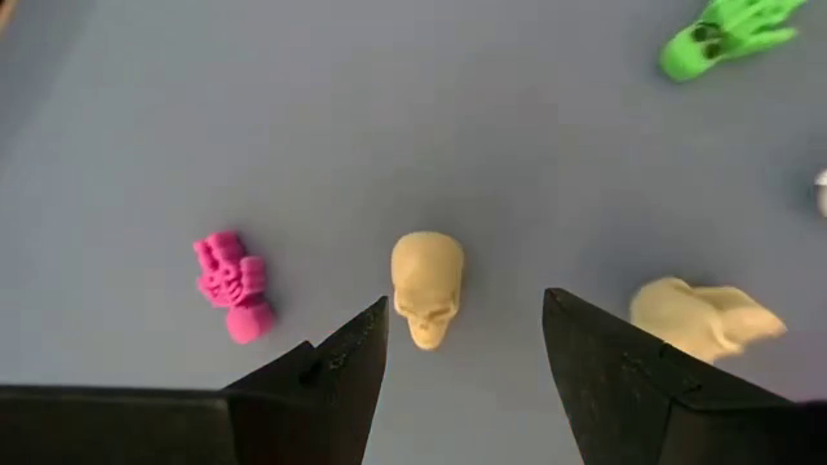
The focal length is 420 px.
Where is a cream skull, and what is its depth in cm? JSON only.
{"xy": [429, 287], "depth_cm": 10.9}
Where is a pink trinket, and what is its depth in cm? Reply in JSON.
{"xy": [233, 284], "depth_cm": 12.5}
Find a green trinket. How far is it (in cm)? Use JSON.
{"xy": [724, 36], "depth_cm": 9.5}
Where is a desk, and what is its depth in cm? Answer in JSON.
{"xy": [387, 116], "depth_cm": 12.0}
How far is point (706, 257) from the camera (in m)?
0.113
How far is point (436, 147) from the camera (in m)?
0.119
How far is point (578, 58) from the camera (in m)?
0.110
